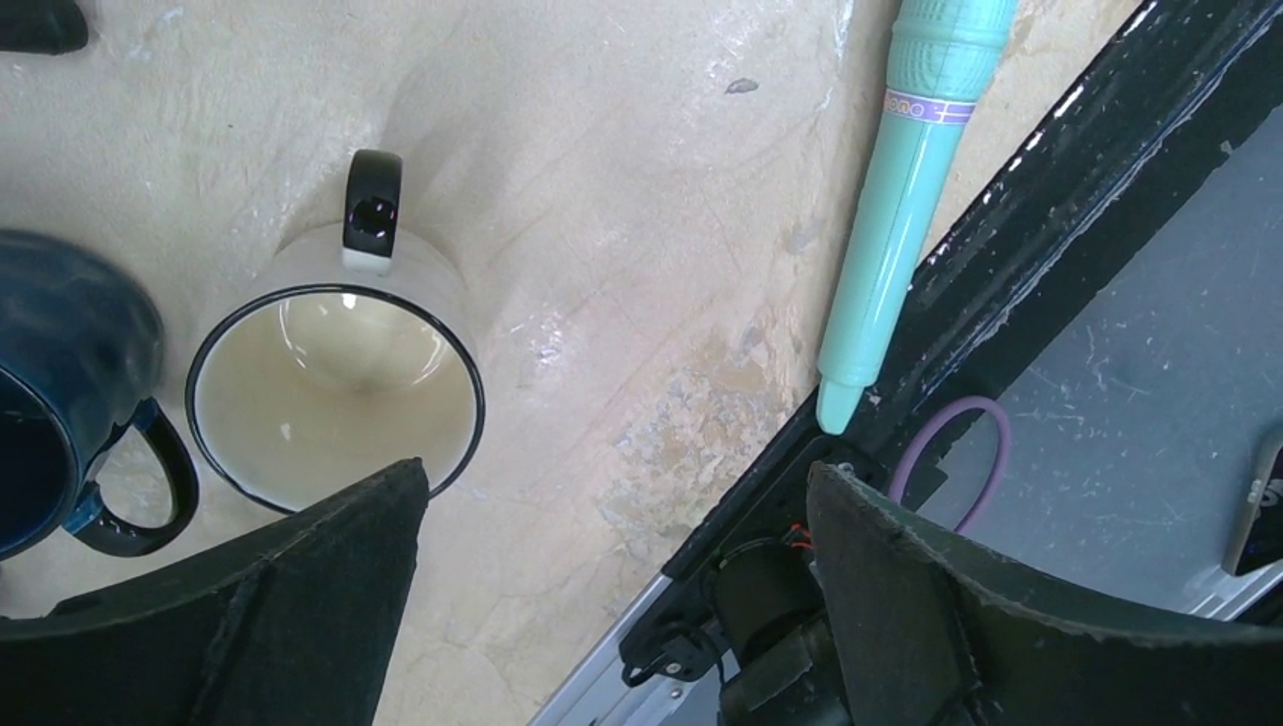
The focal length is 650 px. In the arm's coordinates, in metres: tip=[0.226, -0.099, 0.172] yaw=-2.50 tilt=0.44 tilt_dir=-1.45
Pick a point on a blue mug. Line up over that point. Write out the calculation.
Blue mug: at (82, 351)
Spot straight below the gripper: (547, 261)
Error right in the image ~ -0.154 m
Error up in the image ~ -0.001 m
Image right, in the arm's axes = (cos(yaw), sin(yaw)) = (cos(-2.50), sin(-2.50)) = (-0.801, -0.598)
Image up, in the arm's axes = (-sin(yaw), cos(yaw)) = (0.598, -0.801)
Move = error right * image right + error up * image up = -0.154 * (-0.801, -0.598) + (-0.001) * (0.598, -0.801) = (0.123, 0.093) m
New position = tip + move = (0.226, -0.099) + (0.123, 0.093) = (0.349, -0.006) m
Distance to move = sqrt(0.123**2 + 0.093**2) = 0.154 m
Lined up to begin with (within 0.02 m)? 0.154 >= 0.02, so no
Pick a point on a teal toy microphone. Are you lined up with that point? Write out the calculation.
Teal toy microphone: at (950, 34)
Spot straight below the gripper: (547, 261)
Error right in the image ~ 0.157 m
Error up in the image ~ 0.094 m
Image right, in the arm's axes = (cos(yaw), sin(yaw)) = (cos(-2.50), sin(-2.50)) = (-0.801, -0.598)
Image up, in the arm's axes = (-sin(yaw), cos(yaw)) = (0.598, -0.801)
Move = error right * image right + error up * image up = 0.157 * (-0.801, -0.598) + 0.094 * (0.598, -0.801) = (-0.070, -0.169) m
New position = tip + move = (0.226, -0.099) + (-0.070, -0.169) = (0.156, -0.268) m
Distance to move = sqrt((-0.070)**2 + (-0.169)**2) = 0.183 m
Lined up (within 0.02 m)? 0.183 >= 0.02, so no
